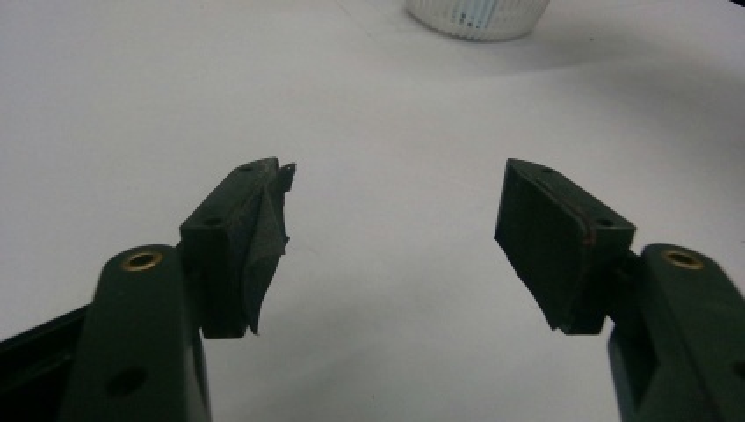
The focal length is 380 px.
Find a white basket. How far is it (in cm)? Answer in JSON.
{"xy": [471, 20], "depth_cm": 29.9}
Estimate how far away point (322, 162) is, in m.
0.198
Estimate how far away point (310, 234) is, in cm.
16.8
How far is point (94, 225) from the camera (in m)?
0.156
